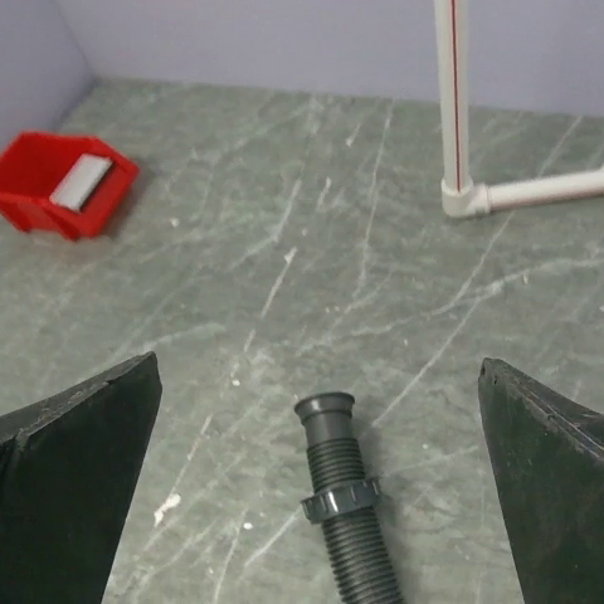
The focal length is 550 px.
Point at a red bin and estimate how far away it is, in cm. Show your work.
Location: (50, 147)
Edge pixels: (21, 231), (87, 136)
Apparent size = √((87 − 21)² + (231 − 136)²) = 116 px
Real size ≈ 16.3 cm
Distance from the camera = focal length × real size / apparent size = 550 × 16.3 / 116 = 77.3 cm
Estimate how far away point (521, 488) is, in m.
0.114
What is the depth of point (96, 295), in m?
0.669
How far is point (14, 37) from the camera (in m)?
0.814
